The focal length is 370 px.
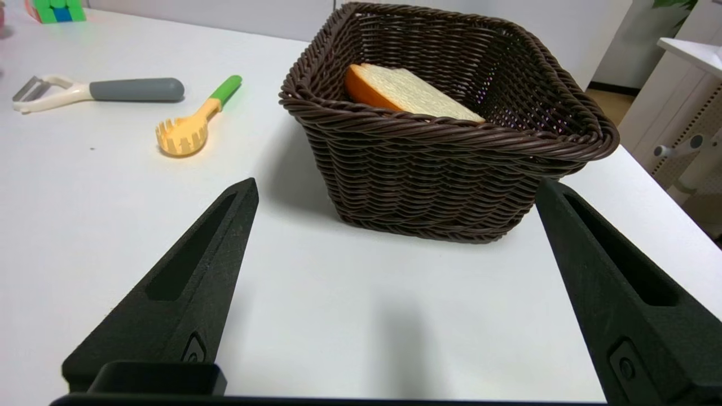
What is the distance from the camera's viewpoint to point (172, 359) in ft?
0.230

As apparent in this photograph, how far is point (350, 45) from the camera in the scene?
0.372m

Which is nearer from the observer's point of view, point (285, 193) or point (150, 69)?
point (285, 193)

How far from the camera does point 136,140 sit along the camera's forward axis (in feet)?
1.095

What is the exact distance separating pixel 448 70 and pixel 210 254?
422 millimetres

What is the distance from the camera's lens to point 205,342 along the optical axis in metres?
0.086

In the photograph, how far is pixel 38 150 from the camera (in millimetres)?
303

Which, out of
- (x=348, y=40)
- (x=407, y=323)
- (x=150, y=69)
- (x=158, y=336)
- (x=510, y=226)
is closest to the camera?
(x=158, y=336)

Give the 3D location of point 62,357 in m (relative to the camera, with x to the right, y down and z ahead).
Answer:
(-0.152, 0.076, 0.184)

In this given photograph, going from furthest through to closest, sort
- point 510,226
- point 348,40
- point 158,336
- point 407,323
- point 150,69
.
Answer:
point 150,69
point 348,40
point 510,226
point 407,323
point 158,336

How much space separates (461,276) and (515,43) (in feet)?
0.875

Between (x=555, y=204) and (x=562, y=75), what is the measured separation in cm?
22.6

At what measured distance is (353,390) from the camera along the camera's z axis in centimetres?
19.1

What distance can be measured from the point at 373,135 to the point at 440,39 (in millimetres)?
284

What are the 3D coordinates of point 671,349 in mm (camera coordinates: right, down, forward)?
(57, 26, 68)

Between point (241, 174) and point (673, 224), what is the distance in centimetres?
41.1

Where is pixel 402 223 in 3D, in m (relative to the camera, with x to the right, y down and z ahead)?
(0.029, 0.011, 0.277)

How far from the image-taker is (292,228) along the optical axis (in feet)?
0.910

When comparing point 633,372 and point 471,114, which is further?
point 471,114

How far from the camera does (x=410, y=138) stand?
0.202 m

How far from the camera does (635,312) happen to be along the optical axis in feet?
0.251

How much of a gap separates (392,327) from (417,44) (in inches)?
13.26

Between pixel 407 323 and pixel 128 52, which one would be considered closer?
pixel 407 323
